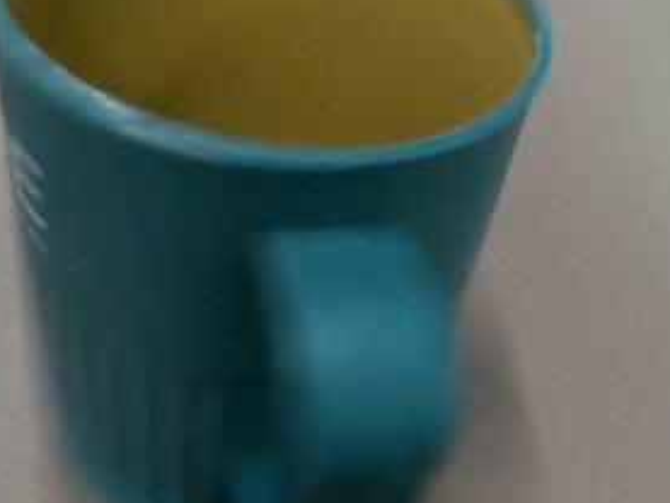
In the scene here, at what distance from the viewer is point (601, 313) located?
0.792ft

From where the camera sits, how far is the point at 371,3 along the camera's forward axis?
0.166 metres

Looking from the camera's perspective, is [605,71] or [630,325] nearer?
[630,325]

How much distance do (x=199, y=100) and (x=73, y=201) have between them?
2.39 inches

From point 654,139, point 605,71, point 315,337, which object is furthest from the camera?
point 605,71

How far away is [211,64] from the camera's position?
6.84 inches

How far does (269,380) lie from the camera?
0.402 ft

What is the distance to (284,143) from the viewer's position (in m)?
0.183

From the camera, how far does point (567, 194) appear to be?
28.1 cm

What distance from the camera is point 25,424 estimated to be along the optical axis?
184mm

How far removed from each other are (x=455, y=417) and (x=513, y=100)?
97 millimetres

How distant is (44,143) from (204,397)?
0.139 feet

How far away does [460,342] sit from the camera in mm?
223

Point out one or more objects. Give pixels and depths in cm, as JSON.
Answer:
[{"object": "cup", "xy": [264, 168], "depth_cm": 10.9}, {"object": "handle", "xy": [347, 407], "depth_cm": 10.3}]

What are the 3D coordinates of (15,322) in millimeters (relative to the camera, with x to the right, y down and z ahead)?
(-68, 15, 203)

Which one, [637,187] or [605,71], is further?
[605,71]

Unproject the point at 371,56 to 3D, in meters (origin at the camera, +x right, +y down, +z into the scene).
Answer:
(0.007, -0.036, 0.170)
